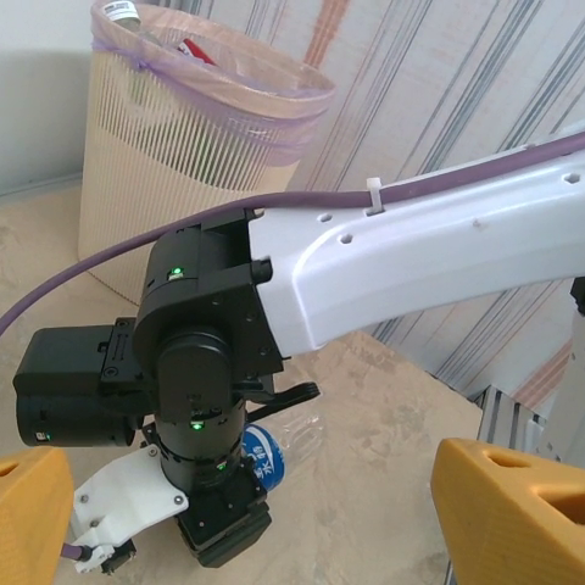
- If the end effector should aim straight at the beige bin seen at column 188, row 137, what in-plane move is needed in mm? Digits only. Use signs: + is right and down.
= (-55, -6)
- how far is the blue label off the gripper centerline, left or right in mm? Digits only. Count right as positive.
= +13
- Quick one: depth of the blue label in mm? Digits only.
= 419
